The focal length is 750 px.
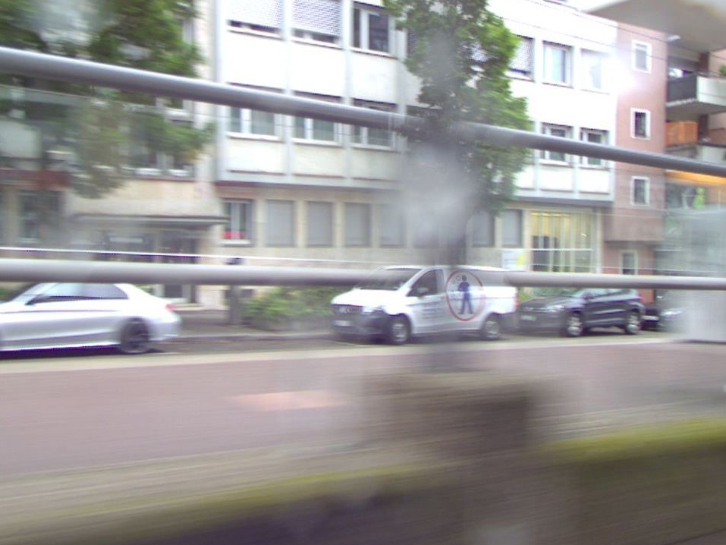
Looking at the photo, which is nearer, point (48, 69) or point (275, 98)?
point (48, 69)

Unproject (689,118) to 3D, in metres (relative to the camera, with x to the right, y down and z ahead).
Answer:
(15.19, -6.96, 36.93)

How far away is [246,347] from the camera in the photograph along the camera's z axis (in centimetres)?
407

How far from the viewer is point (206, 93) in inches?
68.5

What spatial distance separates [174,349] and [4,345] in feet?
32.0

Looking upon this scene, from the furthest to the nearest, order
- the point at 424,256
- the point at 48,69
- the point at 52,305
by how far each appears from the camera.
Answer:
the point at 52,305
the point at 424,256
the point at 48,69

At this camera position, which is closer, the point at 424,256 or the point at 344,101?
the point at 344,101

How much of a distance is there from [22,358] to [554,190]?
2889 centimetres

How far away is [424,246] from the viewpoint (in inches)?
84.1

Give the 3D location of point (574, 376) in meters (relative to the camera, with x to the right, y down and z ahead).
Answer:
(1.00, 0.48, 3.70)

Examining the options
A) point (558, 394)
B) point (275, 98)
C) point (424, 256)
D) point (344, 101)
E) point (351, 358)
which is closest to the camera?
point (275, 98)

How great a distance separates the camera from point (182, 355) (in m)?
3.75

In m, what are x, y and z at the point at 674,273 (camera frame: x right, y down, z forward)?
(1.29, 0.00, 3.27)

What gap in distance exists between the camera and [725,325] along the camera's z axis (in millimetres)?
3272

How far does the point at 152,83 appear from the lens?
1652 millimetres

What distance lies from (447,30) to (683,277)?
1447mm

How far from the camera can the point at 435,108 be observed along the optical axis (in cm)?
214

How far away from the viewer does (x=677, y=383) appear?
11.8ft

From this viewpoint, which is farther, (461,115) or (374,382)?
(374,382)

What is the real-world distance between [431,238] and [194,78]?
0.81m

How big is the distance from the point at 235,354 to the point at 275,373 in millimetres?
615

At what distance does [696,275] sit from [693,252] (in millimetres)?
317

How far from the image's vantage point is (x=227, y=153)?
22063 millimetres
